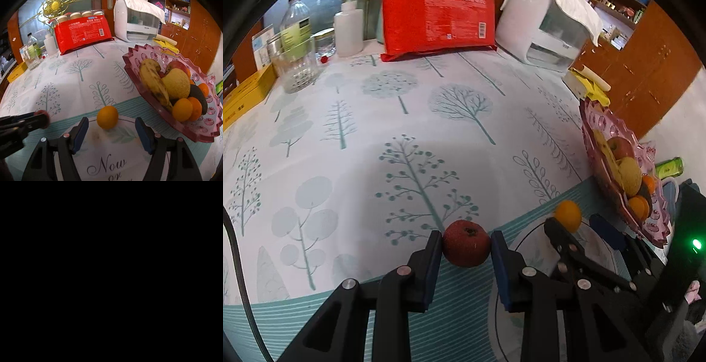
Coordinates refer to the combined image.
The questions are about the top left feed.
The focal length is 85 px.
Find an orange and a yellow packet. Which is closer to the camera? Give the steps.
Orange: at (107, 117), depth ~ 11.3 cm
Yellow packet: at (167, 45), depth ~ 29.3 cm
Comparison: 11.3 < 29.3
Closer to the camera: orange
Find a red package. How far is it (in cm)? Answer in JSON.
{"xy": [82, 33], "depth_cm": 29.3}
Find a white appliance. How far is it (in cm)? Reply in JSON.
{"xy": [133, 24], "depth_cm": 29.9}
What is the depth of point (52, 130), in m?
0.119
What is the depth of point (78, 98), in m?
0.164
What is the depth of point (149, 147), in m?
0.062
